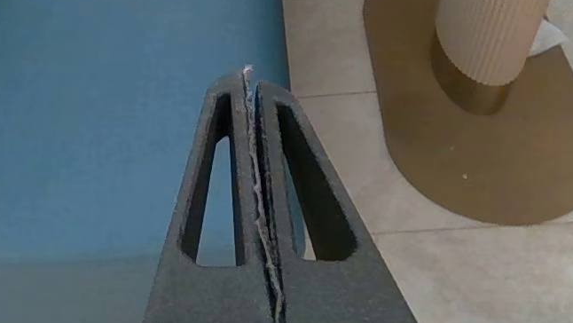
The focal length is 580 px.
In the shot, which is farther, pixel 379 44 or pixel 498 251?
pixel 379 44

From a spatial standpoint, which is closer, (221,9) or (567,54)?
(221,9)

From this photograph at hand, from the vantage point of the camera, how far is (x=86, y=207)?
0.634m

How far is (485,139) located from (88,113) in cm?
73.0

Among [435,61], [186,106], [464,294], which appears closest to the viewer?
[186,106]

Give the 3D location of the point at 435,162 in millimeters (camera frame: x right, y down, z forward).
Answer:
(260, -1, 1092)

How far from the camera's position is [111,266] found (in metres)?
0.646

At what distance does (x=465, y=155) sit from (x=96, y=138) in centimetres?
68.4

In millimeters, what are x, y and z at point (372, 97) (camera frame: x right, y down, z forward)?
(166, -130, 1175)

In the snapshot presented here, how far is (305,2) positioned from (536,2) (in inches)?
20.28

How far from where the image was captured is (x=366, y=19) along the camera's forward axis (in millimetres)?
1291

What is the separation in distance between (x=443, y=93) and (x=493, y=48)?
144 millimetres

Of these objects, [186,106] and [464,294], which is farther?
[464,294]

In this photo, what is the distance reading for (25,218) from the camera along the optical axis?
63.1cm

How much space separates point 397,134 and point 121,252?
65.3 centimetres

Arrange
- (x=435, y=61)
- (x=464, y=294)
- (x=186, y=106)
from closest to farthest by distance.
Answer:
(x=186, y=106) < (x=464, y=294) < (x=435, y=61)

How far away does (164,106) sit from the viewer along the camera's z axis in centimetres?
70.8

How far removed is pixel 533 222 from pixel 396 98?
0.323m

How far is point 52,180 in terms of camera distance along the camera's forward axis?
659 mm

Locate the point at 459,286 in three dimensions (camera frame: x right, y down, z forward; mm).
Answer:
(264, 192, 976)

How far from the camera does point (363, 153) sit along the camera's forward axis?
3.623 feet

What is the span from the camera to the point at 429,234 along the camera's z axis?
3.343 feet

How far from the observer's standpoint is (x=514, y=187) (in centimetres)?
106.3
